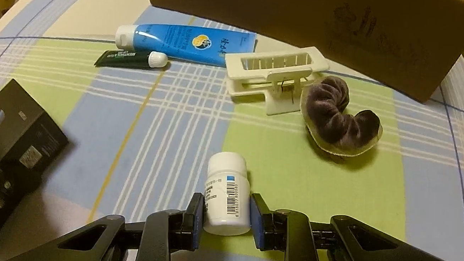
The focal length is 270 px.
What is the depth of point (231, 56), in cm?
21.4
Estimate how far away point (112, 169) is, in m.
0.186
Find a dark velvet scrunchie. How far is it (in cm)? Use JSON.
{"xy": [340, 118], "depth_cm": 16.5}
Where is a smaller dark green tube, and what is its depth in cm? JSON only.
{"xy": [129, 58], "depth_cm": 24.0}
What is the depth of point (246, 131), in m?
0.204
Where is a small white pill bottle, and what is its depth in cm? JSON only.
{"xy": [227, 196], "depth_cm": 13.1}
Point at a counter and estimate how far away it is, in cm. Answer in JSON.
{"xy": [163, 118], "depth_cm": 21.2}
